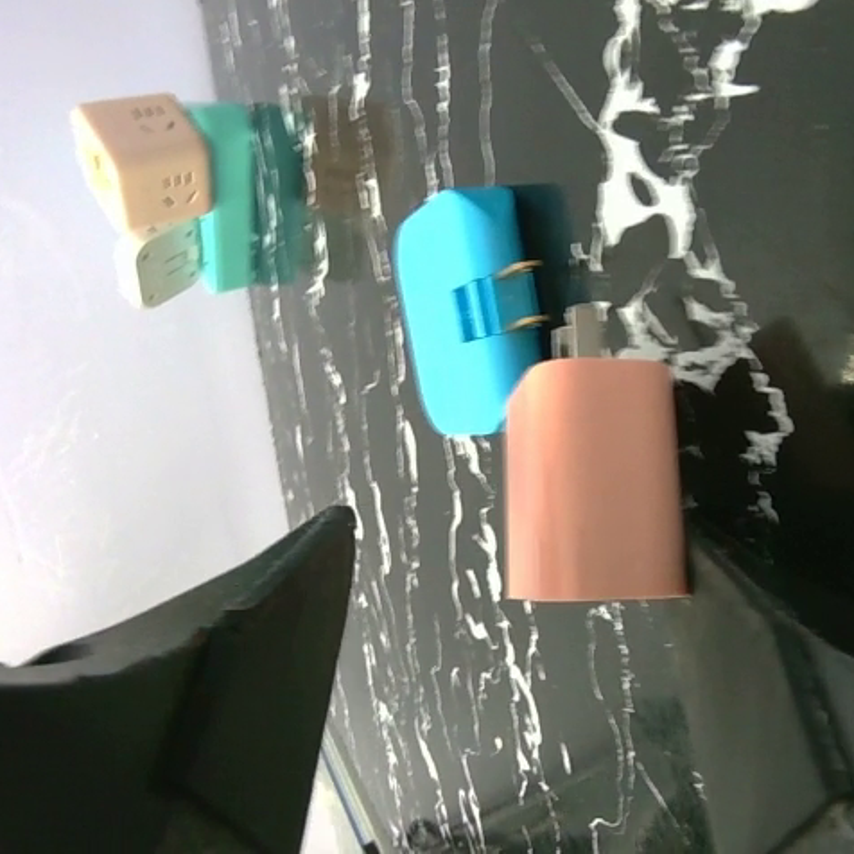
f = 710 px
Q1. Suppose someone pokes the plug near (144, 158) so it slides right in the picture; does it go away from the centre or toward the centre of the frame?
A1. toward the centre

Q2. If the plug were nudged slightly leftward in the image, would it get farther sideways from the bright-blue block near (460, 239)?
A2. yes

